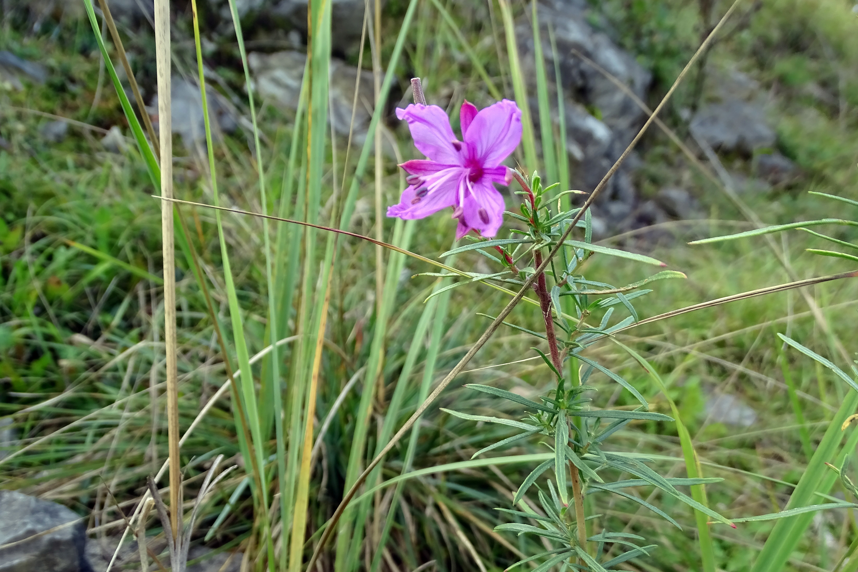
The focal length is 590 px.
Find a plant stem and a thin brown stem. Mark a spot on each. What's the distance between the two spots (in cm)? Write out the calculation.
Plant stem: at (559, 366), depth ≈ 15.8 cm
Thin brown stem: at (547, 315), depth ≈ 15.5 cm
Difference across the image ≈ 1.4 cm
Depth difference = 15.8 − 15.5 = 0.3 cm
Straight-line distance = √(difference across the image² + depth difference²) = √(1.4² + 0.3²) = 1.4 cm
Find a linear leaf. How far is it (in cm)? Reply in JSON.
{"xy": [669, 480], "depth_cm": 17.3}
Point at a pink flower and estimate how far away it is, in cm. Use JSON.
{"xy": [459, 165], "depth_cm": 15.7}
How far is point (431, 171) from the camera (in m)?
0.16
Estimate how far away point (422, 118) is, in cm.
15.1
